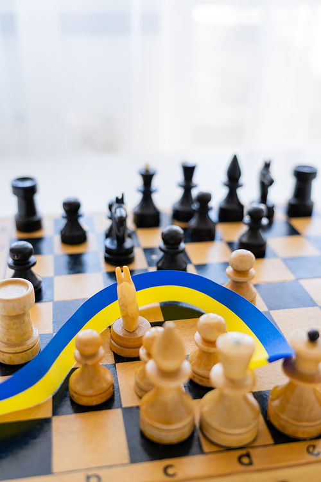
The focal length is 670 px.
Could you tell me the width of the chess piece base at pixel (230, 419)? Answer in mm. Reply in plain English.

Somewhere near 32 mm.

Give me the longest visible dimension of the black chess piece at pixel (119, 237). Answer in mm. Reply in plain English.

55 mm end to end.

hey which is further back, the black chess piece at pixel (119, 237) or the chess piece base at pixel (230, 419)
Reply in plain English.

That's the black chess piece.

